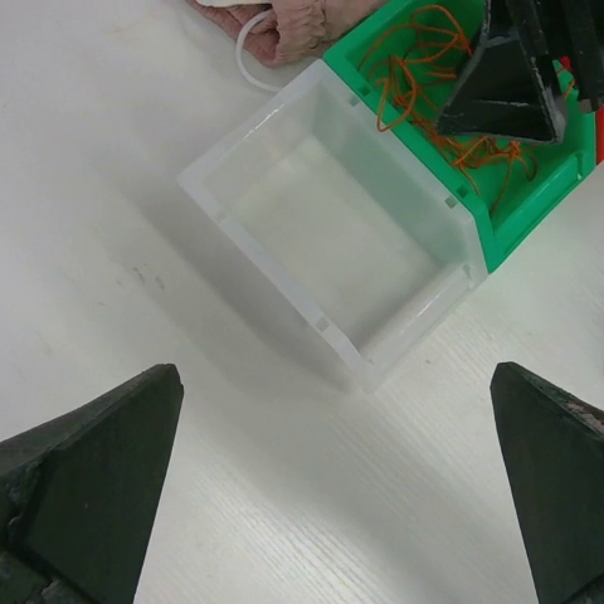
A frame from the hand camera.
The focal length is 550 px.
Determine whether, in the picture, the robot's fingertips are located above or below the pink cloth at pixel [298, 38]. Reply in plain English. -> In the picture, the robot's fingertips are below the pink cloth at pixel [298, 38].
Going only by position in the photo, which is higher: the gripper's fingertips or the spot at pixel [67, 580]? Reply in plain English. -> The gripper's fingertips are higher in the photo.
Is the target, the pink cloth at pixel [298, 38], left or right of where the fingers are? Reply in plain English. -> The pink cloth? left.
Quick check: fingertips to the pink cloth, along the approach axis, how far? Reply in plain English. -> That'd be 12.1 inches.
